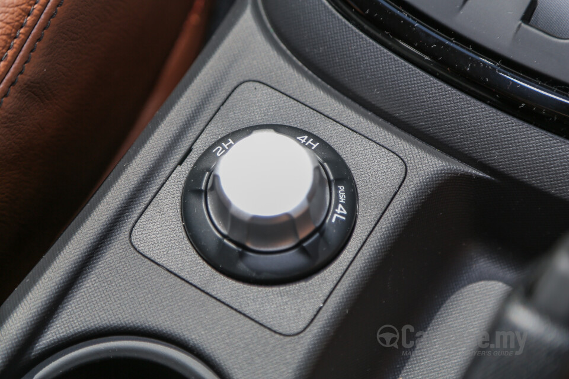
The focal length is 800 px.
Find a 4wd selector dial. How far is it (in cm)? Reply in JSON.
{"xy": [268, 204], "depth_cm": 26.8}
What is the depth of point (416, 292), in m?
0.32
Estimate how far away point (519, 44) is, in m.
0.30
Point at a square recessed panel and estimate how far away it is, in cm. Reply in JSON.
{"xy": [294, 295], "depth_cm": 28.5}
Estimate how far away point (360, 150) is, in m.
0.31
